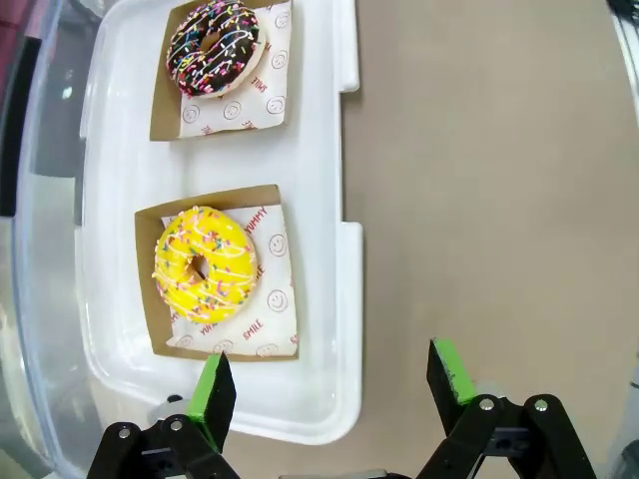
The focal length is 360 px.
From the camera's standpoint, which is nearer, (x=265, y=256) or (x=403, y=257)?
(x=403, y=257)

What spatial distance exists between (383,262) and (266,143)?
0.135m

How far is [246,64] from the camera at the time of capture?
26.4 cm

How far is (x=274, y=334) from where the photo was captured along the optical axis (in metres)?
0.290

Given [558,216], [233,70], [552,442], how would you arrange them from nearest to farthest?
[552,442] < [558,216] < [233,70]

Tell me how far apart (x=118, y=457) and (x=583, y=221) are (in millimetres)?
314

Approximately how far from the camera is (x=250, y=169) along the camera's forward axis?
29.2 centimetres

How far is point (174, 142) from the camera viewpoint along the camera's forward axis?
1.024 ft

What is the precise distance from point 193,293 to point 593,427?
37.3 cm

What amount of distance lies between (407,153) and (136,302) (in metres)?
0.293

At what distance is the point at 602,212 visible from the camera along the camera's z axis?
0.739ft

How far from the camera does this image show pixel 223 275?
266 millimetres

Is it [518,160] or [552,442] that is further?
[518,160]

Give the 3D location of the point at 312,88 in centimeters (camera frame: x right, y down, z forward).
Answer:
(-0.6, -12.5, 27.1)

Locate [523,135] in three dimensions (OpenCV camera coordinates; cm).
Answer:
(15.9, -8.5, 24.1)

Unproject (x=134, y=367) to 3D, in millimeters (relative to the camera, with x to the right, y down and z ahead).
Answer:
(-199, 133, 338)

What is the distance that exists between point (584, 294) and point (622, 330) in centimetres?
5.6

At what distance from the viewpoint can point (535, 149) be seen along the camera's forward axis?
0.784 feet

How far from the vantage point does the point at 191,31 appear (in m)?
0.265

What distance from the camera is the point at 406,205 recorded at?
0.876 ft

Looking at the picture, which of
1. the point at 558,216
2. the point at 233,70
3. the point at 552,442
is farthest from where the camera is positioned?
the point at 233,70

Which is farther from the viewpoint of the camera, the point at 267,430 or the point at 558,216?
the point at 267,430

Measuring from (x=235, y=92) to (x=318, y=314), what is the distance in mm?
202
